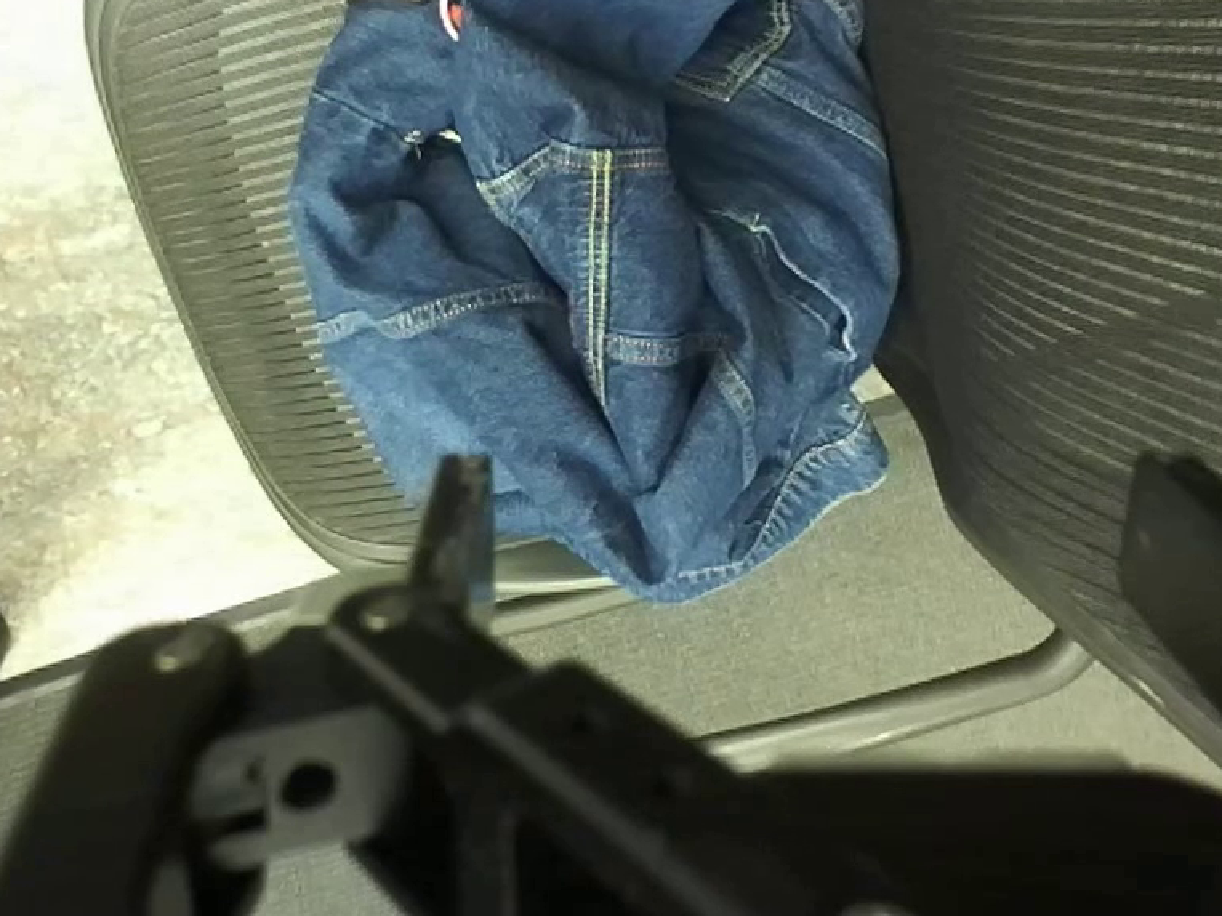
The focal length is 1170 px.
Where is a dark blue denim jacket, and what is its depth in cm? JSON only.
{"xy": [591, 213], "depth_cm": 57.4}
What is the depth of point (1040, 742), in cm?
138.2
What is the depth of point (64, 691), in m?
1.42
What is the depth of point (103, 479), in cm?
134.2
